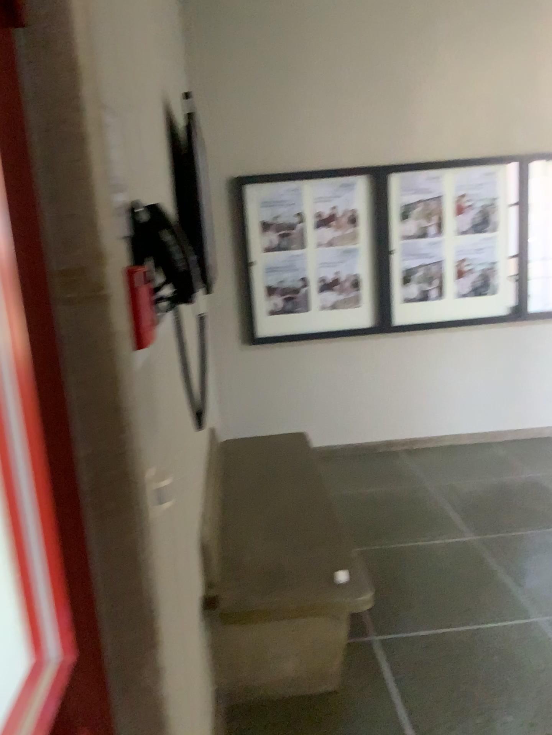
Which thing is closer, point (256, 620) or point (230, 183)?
point (256, 620)

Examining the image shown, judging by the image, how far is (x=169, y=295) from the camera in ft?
4.39

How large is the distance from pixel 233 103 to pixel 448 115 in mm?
1427

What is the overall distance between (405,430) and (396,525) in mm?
1295

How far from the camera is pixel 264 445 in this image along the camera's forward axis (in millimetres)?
3318

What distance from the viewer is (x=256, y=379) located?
4.35 meters

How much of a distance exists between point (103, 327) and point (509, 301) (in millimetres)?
3990

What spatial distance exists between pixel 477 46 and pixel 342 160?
3.71 ft

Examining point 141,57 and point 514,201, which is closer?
point 141,57

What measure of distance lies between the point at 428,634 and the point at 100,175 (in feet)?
7.29

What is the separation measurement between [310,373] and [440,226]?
1.35 meters

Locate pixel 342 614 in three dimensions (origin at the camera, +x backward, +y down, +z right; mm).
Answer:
(-2131, 887, 234)

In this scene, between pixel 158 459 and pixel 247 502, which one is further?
pixel 247 502

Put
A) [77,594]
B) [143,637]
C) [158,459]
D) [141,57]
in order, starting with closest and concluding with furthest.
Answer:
[77,594], [143,637], [158,459], [141,57]

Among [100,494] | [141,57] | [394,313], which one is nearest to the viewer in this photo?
[100,494]

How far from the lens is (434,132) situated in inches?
161

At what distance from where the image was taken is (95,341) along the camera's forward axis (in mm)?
849

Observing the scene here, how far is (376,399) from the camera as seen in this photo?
4430 mm

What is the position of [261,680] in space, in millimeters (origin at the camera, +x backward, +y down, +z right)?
(-2150, 1126, -46)

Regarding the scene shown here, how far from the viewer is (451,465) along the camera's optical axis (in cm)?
407

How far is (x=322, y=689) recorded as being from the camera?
2154mm

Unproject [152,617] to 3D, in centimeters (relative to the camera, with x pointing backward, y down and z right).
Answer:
(-95, 40, -19)

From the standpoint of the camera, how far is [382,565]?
9.55 feet
